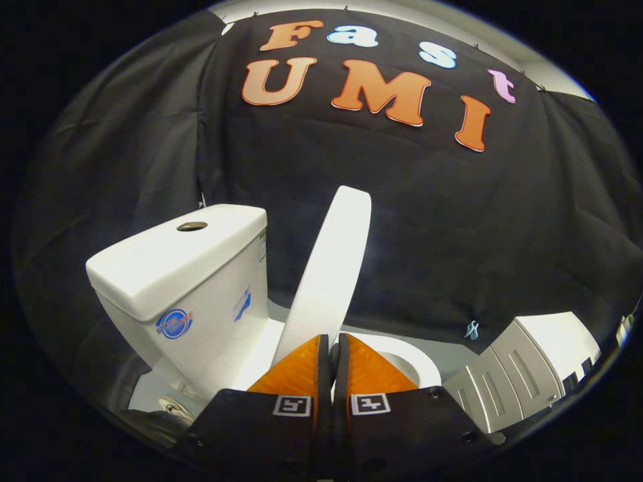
Input: please estimate depth for point (389, 209)
Answer in a sentence.
Output: Point (389, 209) sits about 35.7 in away.
Input: how far away is point (292, 94) from point (310, 176)
Tell me briefly.
Output: approx 18.7 in
Input: Please tell me the depth of point (482, 158) as seen from the camera. Answer in a sentence.
Output: Its depth is about 29.6 in.
Input: distance camera point (292, 94)
Tell me briefly.
Output: 30.4 in, roughly.
Input: Could you estimate how far point (310, 176) is from the camera? Tell me briefly.
Output: Depth: 35.6 in.
